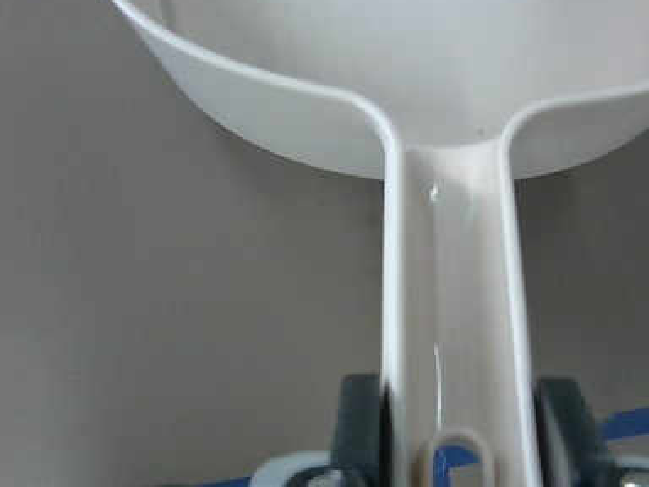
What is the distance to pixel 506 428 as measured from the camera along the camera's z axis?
0.142 metres

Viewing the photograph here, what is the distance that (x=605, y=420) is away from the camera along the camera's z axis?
0.943 ft

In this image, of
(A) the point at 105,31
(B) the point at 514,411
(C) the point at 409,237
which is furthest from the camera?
(A) the point at 105,31

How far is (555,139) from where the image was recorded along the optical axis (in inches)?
7.26

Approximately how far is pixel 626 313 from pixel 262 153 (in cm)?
15.4

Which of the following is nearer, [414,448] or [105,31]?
[414,448]

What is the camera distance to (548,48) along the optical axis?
0.831 ft

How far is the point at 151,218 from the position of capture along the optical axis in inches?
11.80

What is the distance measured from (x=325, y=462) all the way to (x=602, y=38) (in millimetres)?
192

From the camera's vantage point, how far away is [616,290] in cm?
29.7

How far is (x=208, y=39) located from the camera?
252mm

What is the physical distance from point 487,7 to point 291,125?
97 mm

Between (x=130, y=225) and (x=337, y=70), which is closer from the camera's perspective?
(x=337, y=70)

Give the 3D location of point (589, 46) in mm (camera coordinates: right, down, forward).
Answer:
(87, -65, 252)

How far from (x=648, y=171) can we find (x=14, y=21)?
0.833 ft

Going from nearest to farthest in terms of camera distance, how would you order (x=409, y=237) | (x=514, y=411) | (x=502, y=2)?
(x=514, y=411) < (x=409, y=237) < (x=502, y=2)

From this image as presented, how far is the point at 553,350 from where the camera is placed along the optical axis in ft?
0.960

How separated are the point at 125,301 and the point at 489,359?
17.7 cm

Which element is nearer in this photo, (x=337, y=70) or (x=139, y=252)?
(x=337, y=70)

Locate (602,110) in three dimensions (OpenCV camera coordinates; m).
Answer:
(0.067, -0.032, 0.183)

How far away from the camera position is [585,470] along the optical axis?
0.111 meters

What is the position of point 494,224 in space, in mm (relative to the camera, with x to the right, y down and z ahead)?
(36, -4, 164)
